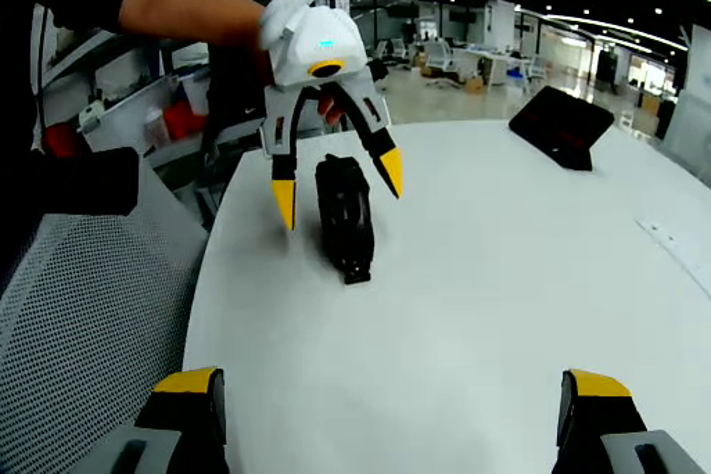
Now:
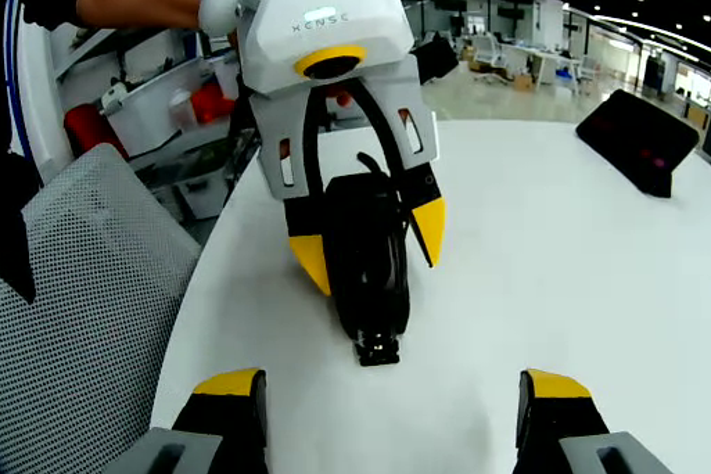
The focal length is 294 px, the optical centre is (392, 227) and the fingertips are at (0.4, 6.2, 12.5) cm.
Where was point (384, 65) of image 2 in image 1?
[352, 73]
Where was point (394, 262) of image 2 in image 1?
[362, 210]
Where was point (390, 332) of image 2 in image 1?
[363, 260]
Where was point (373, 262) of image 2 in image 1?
[349, 208]
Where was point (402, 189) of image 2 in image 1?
[370, 145]
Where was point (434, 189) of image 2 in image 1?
[391, 143]
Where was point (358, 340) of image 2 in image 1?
[342, 264]
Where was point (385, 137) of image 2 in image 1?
[356, 116]
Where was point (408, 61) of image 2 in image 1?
[365, 70]
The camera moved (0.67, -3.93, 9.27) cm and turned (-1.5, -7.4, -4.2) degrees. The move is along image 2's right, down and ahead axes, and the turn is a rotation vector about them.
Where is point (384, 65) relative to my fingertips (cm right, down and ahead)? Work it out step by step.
In image 1: (352, 73)
Lens distortion: too large to triangulate
Depth by eye ≈ 13.9 cm
Right of the camera ≈ -0.4 cm
Down from the camera ≈ -8.6 cm
Offset = (right, down, depth) − fingertips = (-0.4, -8.6, 13.9) − (0.4, 6.2, 12.5) = (-0.8, -14.8, 1.4) cm
Would the fingertips close on that exact spot? no
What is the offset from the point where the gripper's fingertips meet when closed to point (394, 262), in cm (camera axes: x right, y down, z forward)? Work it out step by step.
In image 1: (362, 210)
Lens distortion: small
Without the rotation = (362, 210) rotated by (1.5, 7.4, 4.2) degrees = (402, 202)
Parallax in y = 202 − 262 = -60 px
Pixels from centre = 202 − 227 = -25 px
Depth = (focal length × move down − pixels from centre × move ahead) ÷ parallax = (294 × (-3.93) − (-25) × 9.27) ÷ (-60) = (-1155.42 − (-231.75)) ÷ (-60) = -923.67 ÷ (-60) = 15.4 cm
Right of the camera = (x − centre x) × depth ÷ focal length = (394 − 392) × 15.4 ÷ 294 = 0.1 cm
Down from the camera = (y − centre y) × depth ÷ focal length = (262 − 227) × 15.4 ÷ 294 = 1.8 cm
Offset = (right, down, depth) − fingertips = (0.1, 1.8, 15.4) − (0.4, 6.2, 12.5) = (-0.3, -4.4, 2.9) cm
Would the fingertips close on that exact spot? no
